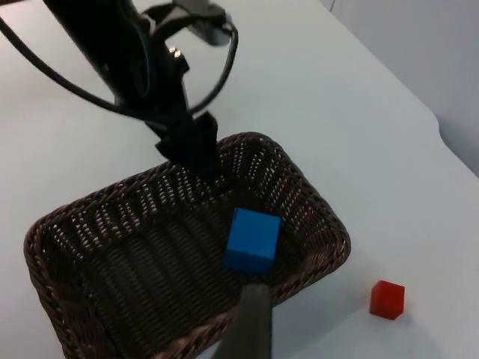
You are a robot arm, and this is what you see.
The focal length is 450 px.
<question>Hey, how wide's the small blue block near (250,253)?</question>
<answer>Probably around 49 mm.</answer>
